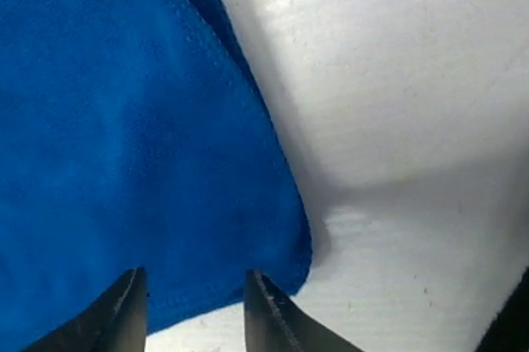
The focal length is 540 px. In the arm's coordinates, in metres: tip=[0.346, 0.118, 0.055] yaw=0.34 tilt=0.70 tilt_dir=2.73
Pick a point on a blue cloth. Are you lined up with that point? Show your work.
Blue cloth: at (73, 136)
Where the gripper would land if lowered straight down: (259, 228)
Offset right in the image: about -0.078 m
Offset up in the image: about 0.021 m
Image right, in the arm's axes = (cos(yaw), sin(yaw)) = (cos(0.34), sin(0.34)) = (0.943, 0.333)
Image up, in the arm's axes = (-sin(yaw), cos(yaw)) = (-0.333, 0.943)
Move = offset right * image right + offset up * image up = -0.078 * (0.943, 0.333) + 0.021 * (-0.333, 0.943) = (-0.081, -0.006) m
New position = tip + move = (0.346, 0.118) + (-0.081, -0.006) = (0.265, 0.112) m
Length of the move = sqrt((-0.081)^2 + (-0.006)^2) = 0.081 m
Lined up (within 0.02 m)? 0.081 >= 0.02, so no
